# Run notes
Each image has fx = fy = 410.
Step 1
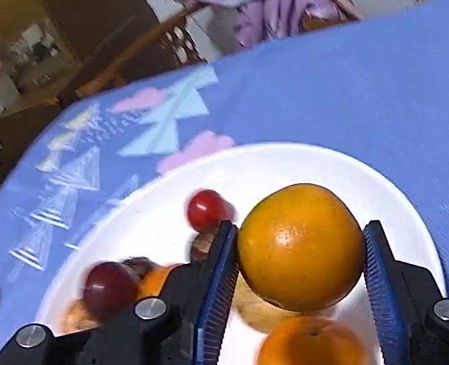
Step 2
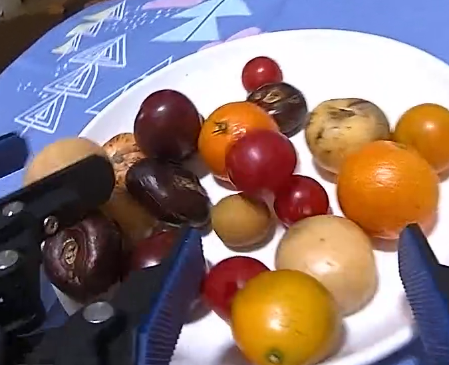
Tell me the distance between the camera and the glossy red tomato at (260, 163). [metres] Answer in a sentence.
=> Looking through the camera, the glossy red tomato at (260, 163) is about 0.181 m away.
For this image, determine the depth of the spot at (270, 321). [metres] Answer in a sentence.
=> The range from the camera to the spot at (270, 321) is 0.124 m.
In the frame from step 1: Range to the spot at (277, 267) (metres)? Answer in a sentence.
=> The camera is separated from the spot at (277, 267) by 0.108 m.
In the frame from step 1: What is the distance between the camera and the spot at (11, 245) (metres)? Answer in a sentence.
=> Measured from the camera, the spot at (11, 245) is 0.438 m away.
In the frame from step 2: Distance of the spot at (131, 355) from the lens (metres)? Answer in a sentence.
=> From the lens, the spot at (131, 355) is about 0.075 m away.
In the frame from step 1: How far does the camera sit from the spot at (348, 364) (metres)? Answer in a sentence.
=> The picture puts the spot at (348, 364) at a depth of 0.147 m.
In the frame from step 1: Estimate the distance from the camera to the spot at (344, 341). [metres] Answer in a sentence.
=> The spot at (344, 341) lies at roughly 0.152 m from the camera.
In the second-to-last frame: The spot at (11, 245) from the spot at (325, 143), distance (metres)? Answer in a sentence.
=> Going straight from the spot at (11, 245) to the spot at (325, 143) covers 0.374 m.
